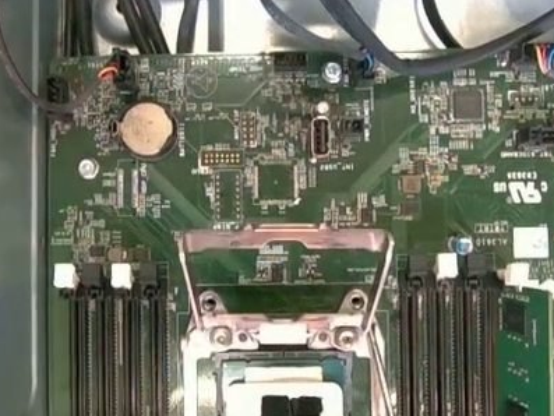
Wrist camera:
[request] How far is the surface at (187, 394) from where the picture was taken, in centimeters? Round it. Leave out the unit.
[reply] 21
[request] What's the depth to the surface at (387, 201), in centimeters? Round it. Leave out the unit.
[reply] 21
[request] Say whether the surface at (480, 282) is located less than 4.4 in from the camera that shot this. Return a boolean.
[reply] False
